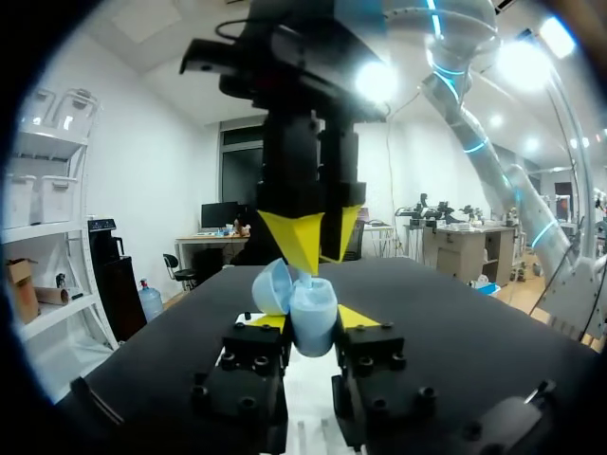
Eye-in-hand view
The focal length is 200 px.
- 3D dist the spot at pixel (383, 151) to the spot at pixel (173, 194) (metres): 2.97
- the spot at pixel (294, 134) z-depth (metres): 0.07
- camera range to the spot at pixel (383, 151) (metres): 2.71
- point-to-point distance the spot at pixel (442, 134)–the spot at pixel (206, 154) (metres): 3.93
- distance from the spot at pixel (186, 313) to the spot at pixel (294, 134) (metres): 0.39
- more remote of the spot at pixel (173, 194) and the spot at pixel (186, 313): spot at pixel (173, 194)
- the spot at pixel (274, 279) distance from lens (metres): 0.11
